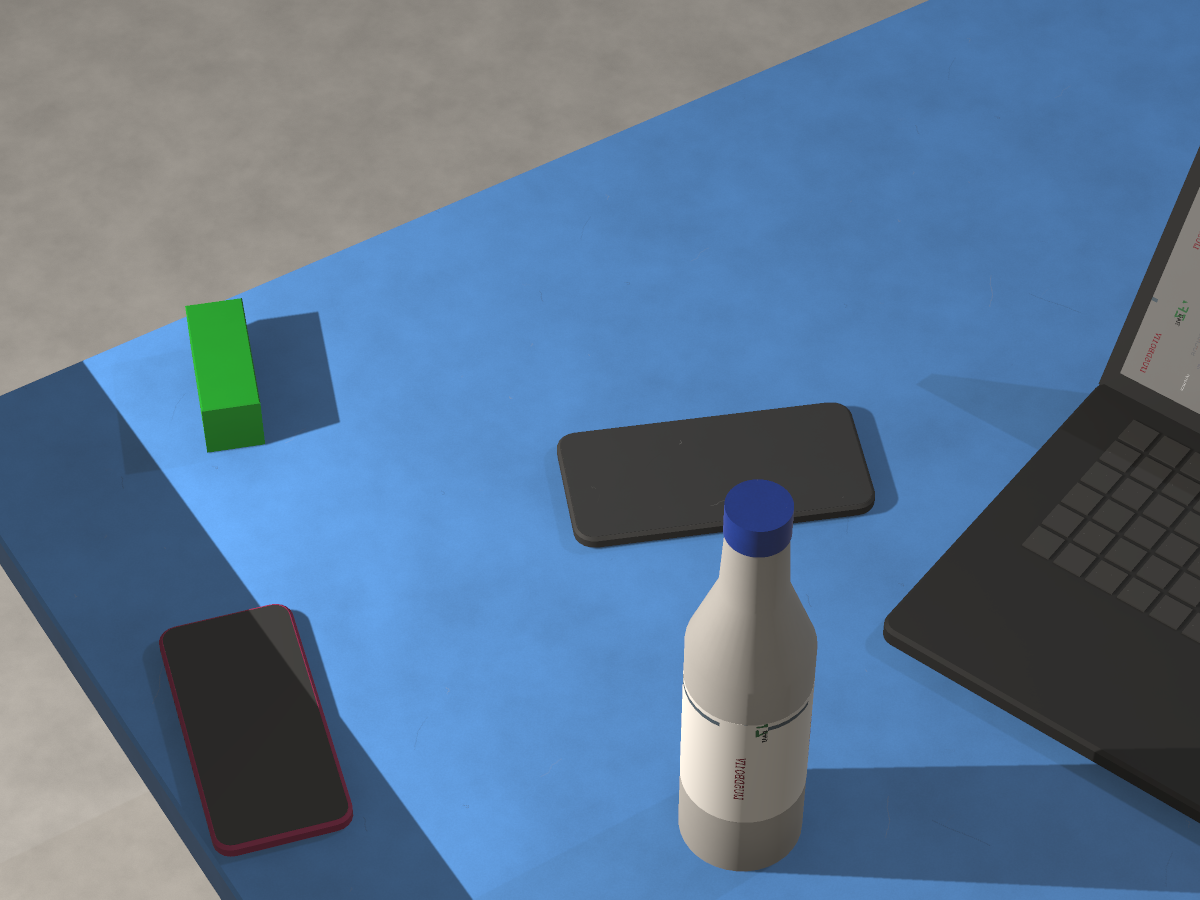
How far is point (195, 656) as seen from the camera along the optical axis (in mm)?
1558

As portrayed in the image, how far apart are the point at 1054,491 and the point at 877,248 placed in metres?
0.212

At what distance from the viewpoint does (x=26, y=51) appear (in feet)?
10.440

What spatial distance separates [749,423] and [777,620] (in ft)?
1.031

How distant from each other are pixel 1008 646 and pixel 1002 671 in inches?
0.65

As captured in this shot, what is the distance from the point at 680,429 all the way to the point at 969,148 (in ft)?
0.954

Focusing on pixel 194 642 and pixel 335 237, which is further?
pixel 335 237

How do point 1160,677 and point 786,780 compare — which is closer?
point 786,780

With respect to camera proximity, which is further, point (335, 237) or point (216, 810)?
point (335, 237)

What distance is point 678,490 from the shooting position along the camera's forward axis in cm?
163.3

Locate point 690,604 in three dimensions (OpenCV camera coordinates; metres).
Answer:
(0.046, 0.079, 1.592)

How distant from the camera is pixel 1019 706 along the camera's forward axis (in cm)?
153.5

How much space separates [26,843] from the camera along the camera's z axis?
8.271 ft

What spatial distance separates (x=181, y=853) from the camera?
2.515m

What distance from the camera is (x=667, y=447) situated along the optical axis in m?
1.654

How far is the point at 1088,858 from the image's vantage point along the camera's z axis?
1.486 m

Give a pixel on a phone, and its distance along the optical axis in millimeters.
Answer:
[255,730], 1527 millimeters

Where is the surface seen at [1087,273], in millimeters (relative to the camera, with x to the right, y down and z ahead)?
(276, -100, 1755)
